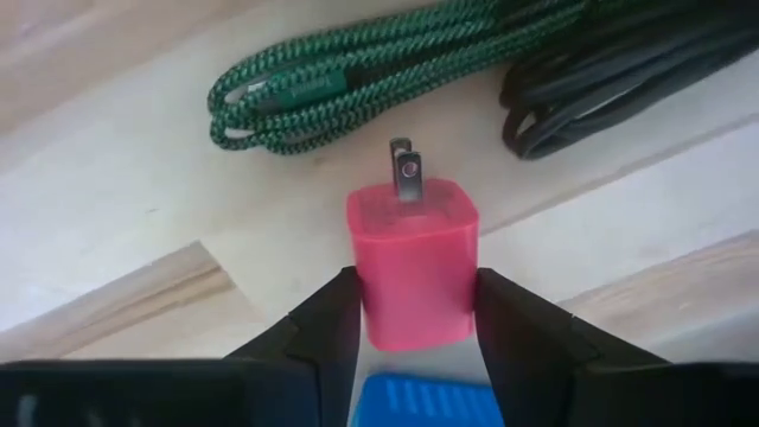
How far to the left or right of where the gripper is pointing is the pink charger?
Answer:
3 millimeters left.
